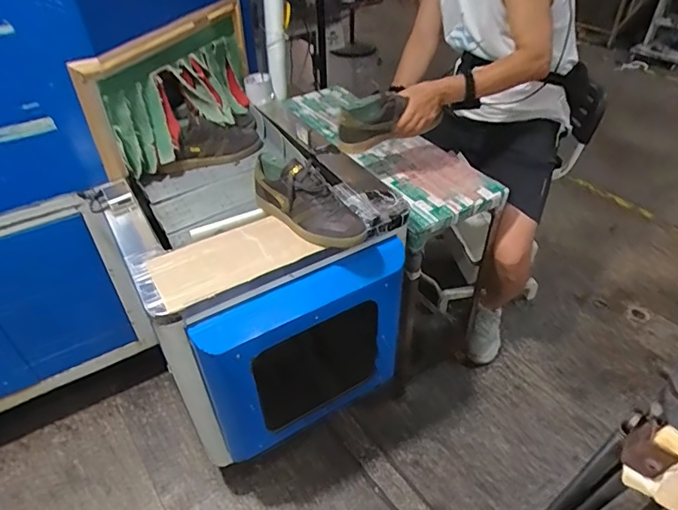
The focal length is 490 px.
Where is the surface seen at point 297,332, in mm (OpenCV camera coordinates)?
(-87, 164, 1033)

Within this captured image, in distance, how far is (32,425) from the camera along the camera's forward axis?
158.9 cm

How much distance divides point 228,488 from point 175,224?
80.9 cm

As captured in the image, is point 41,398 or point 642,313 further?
point 642,313

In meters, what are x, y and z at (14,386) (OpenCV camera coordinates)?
(-0.925, 0.375, 1.387)

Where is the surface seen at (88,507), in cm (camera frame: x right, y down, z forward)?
(-71.9, 72.3, 139.5)

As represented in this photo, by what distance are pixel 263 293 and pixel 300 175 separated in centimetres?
25.7

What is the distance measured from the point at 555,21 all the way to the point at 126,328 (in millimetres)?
1482

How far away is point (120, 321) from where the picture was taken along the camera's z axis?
1508mm

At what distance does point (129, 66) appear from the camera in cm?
115.3

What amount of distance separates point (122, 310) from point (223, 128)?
2.085 ft

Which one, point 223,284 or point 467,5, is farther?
point 467,5

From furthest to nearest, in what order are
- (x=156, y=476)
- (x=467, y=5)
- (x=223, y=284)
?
(x=156, y=476)
(x=467, y=5)
(x=223, y=284)

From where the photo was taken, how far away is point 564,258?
226.2 centimetres

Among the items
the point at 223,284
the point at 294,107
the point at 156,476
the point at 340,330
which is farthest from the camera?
the point at 294,107

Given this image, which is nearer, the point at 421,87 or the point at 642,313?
the point at 421,87

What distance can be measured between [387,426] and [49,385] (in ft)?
3.46

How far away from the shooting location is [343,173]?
130.3cm

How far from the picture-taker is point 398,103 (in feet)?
3.97

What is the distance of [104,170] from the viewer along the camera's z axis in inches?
50.09

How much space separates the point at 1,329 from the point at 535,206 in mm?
1527

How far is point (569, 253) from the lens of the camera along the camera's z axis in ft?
7.50

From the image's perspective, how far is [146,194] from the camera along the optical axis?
1272mm
